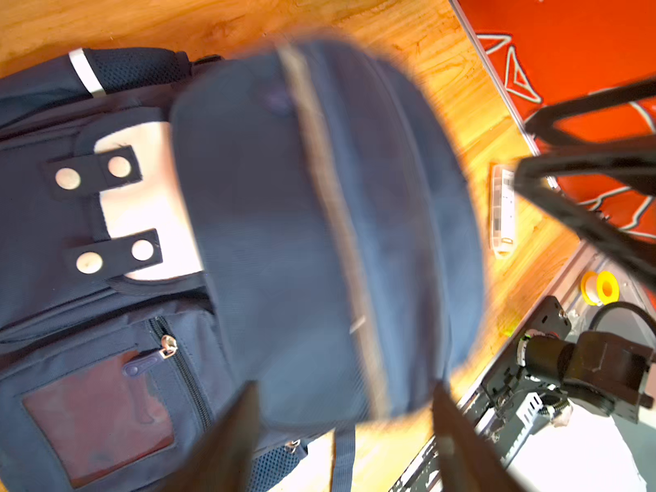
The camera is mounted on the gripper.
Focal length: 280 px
Q: How much should the hand move in the plane normal to the approach direction to point right at the small zip pocket at (97, 412)?
A: 18.6 centimeters to the left; 11.8 centimeters down
Q: Along the approach direction, how far must the gripper still advance to reach the small zip pocket at (97, 412)?
A: 7.2 centimeters
